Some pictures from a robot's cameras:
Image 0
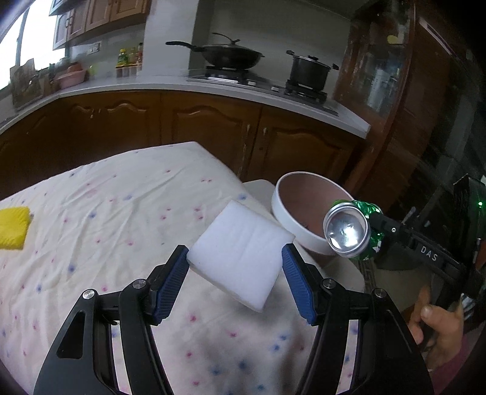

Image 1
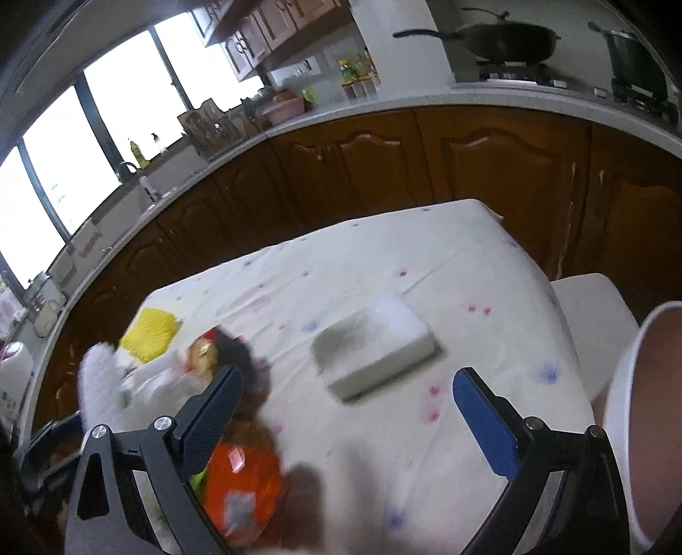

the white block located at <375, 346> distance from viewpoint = 16.9 centimetres.
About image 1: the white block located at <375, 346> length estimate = 7.7 centimetres.
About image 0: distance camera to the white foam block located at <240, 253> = 11.0 centimetres.
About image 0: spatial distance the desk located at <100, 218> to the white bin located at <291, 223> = 30.3 centimetres.
